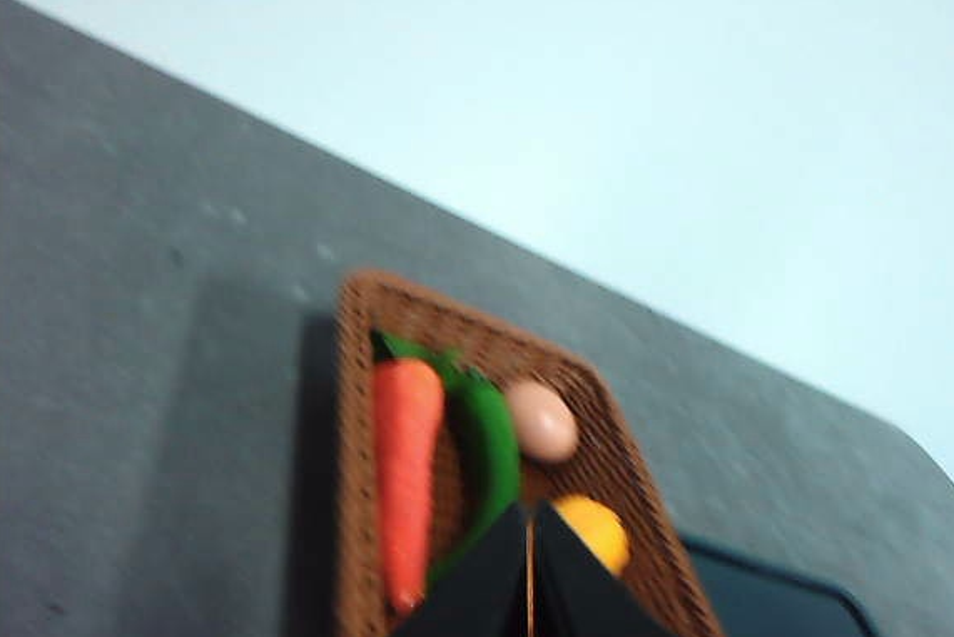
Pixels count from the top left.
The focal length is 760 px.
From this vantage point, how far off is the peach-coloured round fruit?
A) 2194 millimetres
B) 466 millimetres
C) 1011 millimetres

B)

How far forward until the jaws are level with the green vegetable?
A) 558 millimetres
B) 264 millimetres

B)

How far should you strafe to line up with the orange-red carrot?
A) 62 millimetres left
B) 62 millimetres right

A)

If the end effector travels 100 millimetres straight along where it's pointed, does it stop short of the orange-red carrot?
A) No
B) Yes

B)

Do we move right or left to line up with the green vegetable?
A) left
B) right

A)

